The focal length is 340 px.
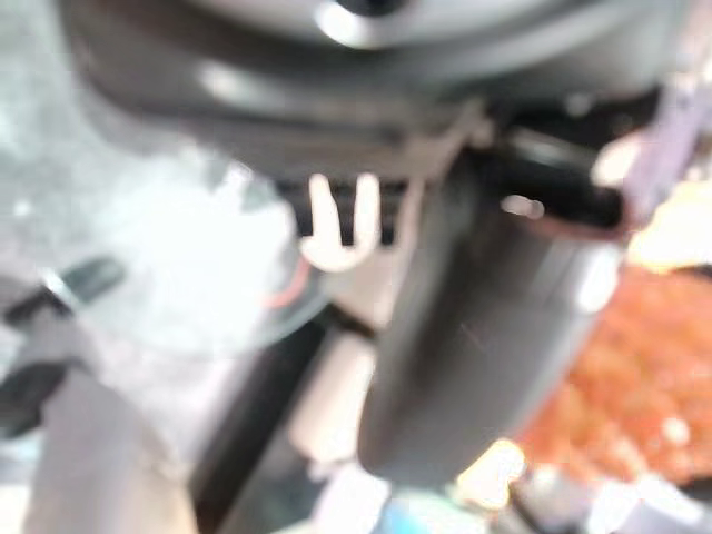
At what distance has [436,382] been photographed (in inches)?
2.96

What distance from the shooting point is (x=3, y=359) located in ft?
1.660

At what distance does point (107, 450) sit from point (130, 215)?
19.7 cm

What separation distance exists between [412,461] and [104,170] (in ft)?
1.093

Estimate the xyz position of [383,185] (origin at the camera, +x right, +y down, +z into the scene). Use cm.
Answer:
(0.3, -3.0, 10.7)

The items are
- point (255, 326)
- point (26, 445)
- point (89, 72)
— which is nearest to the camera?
point (89, 72)

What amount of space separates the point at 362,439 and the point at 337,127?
0.107m

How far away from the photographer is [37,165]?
9.86 inches

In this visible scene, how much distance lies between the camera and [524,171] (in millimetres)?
54

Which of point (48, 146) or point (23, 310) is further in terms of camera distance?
point (23, 310)

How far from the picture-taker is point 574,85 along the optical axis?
4.4 cm

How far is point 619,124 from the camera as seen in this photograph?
0.047m

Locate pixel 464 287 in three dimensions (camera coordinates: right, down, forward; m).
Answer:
(0.017, 0.001, 0.061)

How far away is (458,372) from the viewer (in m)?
0.070

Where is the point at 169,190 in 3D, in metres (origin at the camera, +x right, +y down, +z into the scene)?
(-0.195, -0.086, 0.326)

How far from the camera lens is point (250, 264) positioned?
425mm

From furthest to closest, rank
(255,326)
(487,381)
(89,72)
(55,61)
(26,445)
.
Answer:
(255,326)
(26,445)
(55,61)
(487,381)
(89,72)

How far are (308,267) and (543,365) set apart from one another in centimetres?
45.5

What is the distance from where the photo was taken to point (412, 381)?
0.264ft

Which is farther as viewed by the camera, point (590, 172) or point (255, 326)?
point (255, 326)

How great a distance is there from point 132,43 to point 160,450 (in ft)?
1.145

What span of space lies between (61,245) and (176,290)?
0.347 ft
